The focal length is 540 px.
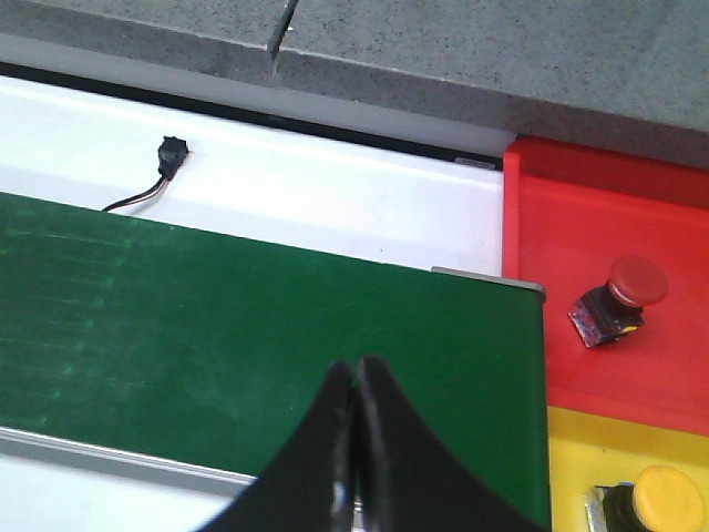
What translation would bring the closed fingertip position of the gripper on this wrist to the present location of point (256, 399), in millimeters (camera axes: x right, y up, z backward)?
(-57, -51, -195)

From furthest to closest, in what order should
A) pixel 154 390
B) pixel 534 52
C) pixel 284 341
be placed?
pixel 534 52 > pixel 284 341 > pixel 154 390

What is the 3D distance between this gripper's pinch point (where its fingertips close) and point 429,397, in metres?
0.22

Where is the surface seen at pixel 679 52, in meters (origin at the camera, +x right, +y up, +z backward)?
(0.298, 0.181, -0.497)

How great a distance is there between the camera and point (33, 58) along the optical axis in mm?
516

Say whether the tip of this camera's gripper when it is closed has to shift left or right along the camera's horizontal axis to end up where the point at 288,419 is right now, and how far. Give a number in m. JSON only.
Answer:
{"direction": "left", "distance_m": 0.038}

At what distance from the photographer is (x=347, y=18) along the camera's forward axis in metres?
0.48

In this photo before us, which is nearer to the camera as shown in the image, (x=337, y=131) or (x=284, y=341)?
(x=284, y=341)

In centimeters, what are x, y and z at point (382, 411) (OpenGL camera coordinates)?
(0.5, -2.6, -8.8)

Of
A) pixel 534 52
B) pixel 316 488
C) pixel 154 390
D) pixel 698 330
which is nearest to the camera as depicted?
pixel 316 488

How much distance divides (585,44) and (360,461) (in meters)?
0.50

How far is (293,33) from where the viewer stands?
46.1cm

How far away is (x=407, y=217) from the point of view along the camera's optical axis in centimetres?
48.2

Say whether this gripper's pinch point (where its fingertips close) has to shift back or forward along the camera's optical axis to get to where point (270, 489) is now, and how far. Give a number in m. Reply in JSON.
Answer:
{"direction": "back", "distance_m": 0.048}

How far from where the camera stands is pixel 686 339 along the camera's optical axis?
43.7cm

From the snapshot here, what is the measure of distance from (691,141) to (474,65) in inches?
7.31

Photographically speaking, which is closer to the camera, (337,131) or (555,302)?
(555,302)

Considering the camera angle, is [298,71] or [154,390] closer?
[154,390]

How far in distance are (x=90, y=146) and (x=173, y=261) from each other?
20.9cm

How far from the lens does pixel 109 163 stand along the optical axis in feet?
1.59

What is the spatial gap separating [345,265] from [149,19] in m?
0.27

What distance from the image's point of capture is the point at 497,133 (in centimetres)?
49.4

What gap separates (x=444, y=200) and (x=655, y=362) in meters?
0.21

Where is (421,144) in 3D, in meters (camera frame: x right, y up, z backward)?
(0.071, 0.108, -0.544)

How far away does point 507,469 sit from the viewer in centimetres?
30.3

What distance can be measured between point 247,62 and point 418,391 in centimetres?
30.6

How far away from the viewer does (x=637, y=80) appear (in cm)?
46.8
